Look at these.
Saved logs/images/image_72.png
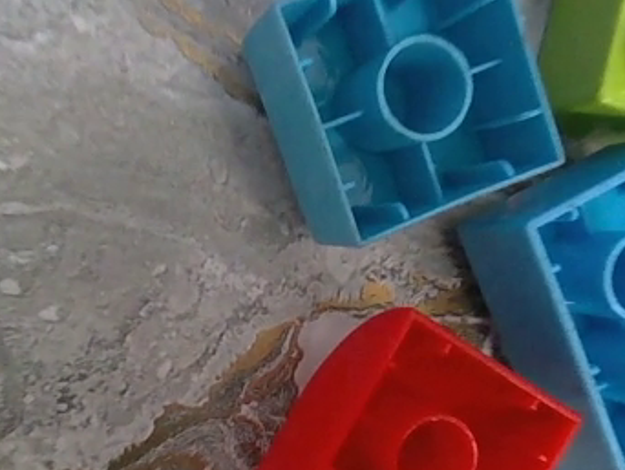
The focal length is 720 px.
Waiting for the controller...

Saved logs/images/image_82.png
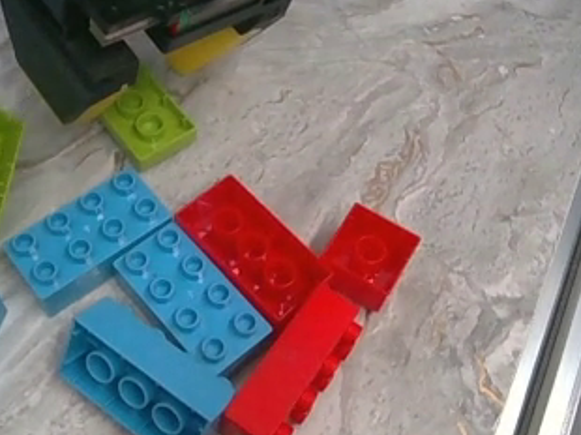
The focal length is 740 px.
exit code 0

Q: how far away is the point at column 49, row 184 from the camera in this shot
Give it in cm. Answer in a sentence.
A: The camera sees the point at column 49, row 184 at a depth of 33 centimetres.
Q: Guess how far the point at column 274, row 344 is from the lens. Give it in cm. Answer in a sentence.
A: From where the picture was taken, the point at column 274, row 344 is about 27 centimetres away.
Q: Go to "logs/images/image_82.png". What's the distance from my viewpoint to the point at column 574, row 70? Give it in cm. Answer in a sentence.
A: The camera's distance to the point at column 574, row 70 comes out to 40 centimetres.
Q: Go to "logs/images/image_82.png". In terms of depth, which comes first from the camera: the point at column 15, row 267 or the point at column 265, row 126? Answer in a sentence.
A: The point at column 15, row 267 and the point at column 265, row 126 differ in depth, and the closer of them is the point at column 15, row 267.
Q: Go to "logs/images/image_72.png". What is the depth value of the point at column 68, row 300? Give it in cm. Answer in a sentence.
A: The estimated depth of the point at column 68, row 300 from the camera is 10 centimetres.
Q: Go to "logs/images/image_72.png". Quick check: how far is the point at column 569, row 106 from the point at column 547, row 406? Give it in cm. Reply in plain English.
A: Straight-line distance, the point at column 569, row 106 to the point at column 547, row 406: 5 centimetres.
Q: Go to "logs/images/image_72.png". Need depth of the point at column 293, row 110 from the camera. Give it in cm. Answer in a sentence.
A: As far as I can tell, the point at column 293, row 110 is 10 centimetres from the camera.
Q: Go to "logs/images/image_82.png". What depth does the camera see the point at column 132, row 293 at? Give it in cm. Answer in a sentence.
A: The camera sees the point at column 132, row 293 at a depth of 29 centimetres.
